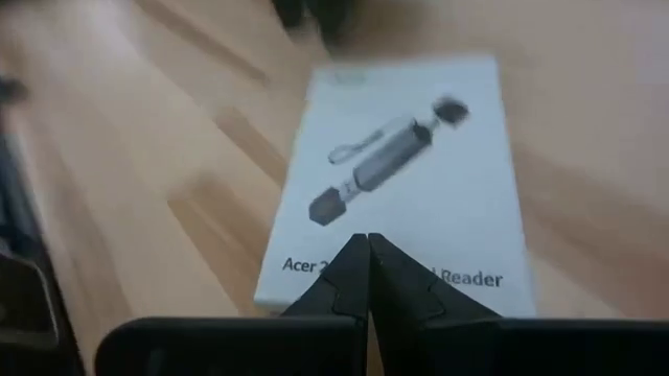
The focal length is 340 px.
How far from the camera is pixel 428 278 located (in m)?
0.07

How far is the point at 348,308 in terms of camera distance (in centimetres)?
6.2

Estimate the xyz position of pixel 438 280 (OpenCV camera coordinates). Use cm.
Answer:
(2.2, 2.0, 7.4)

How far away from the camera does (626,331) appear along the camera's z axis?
3.5cm

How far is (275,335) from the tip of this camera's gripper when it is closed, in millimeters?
76

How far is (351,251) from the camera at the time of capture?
92mm

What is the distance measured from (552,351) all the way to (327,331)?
24 mm

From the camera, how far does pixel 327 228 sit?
115 millimetres

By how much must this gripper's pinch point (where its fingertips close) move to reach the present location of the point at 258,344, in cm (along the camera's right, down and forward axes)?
(-1.9, -0.2, -7.3)

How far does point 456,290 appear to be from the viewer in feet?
0.23

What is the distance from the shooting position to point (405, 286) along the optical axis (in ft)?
0.23

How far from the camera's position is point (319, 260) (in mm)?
109

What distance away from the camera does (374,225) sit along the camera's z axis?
11.2cm

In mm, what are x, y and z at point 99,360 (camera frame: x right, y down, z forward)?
(-26, 19, 37)

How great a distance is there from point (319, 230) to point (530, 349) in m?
0.08

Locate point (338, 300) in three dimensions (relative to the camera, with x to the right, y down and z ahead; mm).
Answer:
(0, 21, 65)
